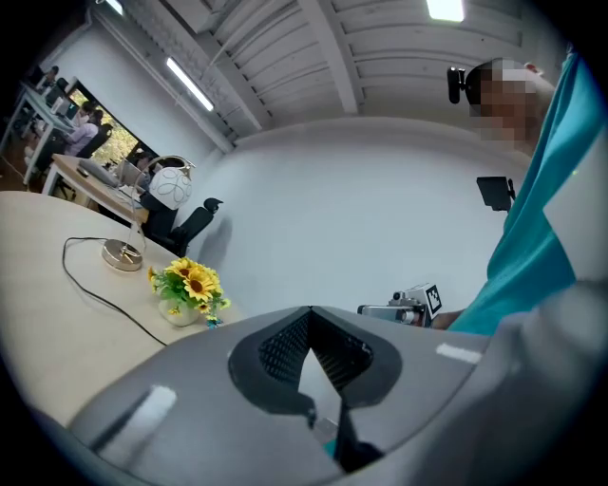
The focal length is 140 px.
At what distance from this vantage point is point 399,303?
28.4 cm

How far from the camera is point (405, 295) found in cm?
28.7

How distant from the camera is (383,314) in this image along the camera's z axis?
0.825 ft

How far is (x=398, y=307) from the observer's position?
0.261 meters

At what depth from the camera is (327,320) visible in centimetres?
7.5

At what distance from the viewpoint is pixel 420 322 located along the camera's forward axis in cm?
23.0

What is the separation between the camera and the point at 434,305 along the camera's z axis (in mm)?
237

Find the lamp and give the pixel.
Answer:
(124, 253)

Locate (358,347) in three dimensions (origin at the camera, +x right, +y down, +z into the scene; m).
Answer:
(0.023, 0.052, 0.053)

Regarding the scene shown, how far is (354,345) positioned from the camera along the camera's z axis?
0.055 meters
